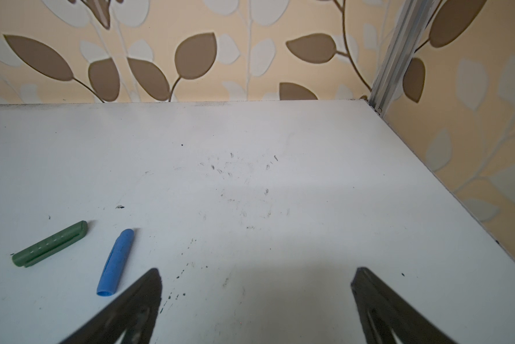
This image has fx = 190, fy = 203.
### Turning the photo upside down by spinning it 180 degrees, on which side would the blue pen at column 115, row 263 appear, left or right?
right

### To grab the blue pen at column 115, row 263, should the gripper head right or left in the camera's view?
left

